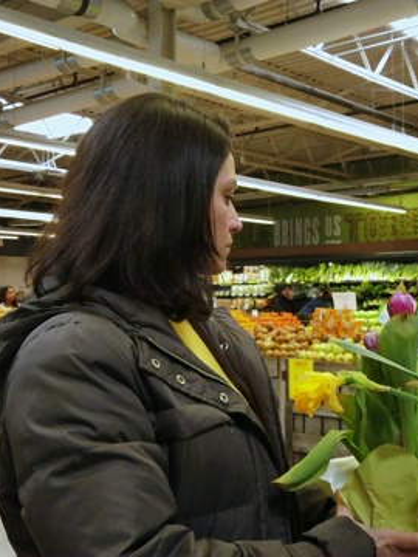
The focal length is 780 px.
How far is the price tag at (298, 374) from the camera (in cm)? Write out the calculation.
Opposite edges: (291, 358), (291, 397)
Real size: about 22.8 cm
Apparent size = 397 - 358 = 39 px
Depth = focal length * real size / apparent size = 780 * 22.8 / 39 = 456.0 cm
